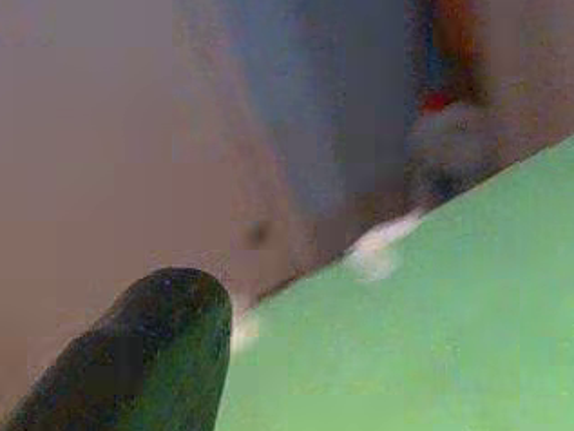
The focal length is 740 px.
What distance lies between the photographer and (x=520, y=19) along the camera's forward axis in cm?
79.0

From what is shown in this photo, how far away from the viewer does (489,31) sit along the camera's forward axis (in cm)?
83.4

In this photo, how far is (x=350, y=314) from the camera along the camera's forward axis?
47.4 cm

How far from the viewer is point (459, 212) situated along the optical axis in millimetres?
521

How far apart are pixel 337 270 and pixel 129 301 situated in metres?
0.421

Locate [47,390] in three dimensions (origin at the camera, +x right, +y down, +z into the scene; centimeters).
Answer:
(-2.3, 1.7, 7.6)

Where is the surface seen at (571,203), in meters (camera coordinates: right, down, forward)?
(0.196, -0.008, 0.490)

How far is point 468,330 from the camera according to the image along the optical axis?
1.405ft

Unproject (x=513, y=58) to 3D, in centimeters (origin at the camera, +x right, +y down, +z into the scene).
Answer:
(25.8, -18.0, 82.4)

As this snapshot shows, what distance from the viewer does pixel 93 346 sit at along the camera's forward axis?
0.271ft

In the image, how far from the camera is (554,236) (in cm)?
46.9

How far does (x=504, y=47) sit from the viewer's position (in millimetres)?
827

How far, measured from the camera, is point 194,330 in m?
0.091
